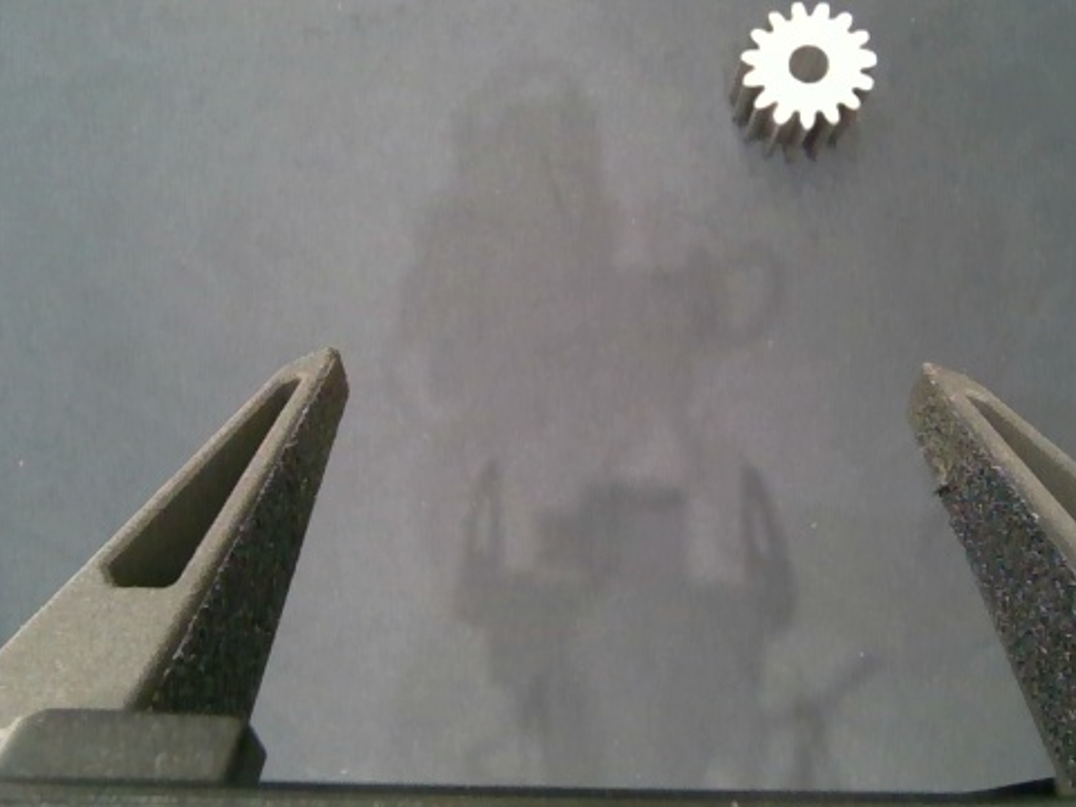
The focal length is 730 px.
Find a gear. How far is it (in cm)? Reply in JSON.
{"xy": [803, 81], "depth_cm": 29.4}
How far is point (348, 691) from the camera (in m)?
0.30
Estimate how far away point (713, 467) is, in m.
0.30
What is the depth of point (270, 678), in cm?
30.2
